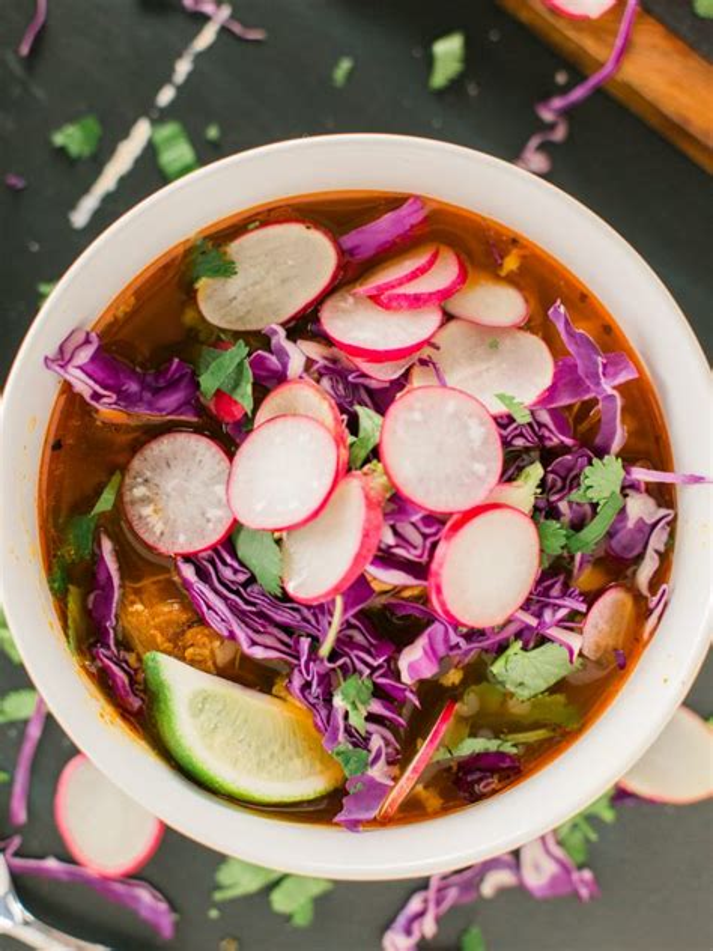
3D dist pixel [366, 647] to the shredded purple cabbage at [124, 379]:
8.4 centimetres
lens-to-green herb bit at [260, 557] distance:
39.5 centimetres
spatial distance the lime wedge at [238, 736] to the sliced radish at [271, 276]:
10.8 centimetres
pixel [366, 647] distance to camera:
40.2 centimetres
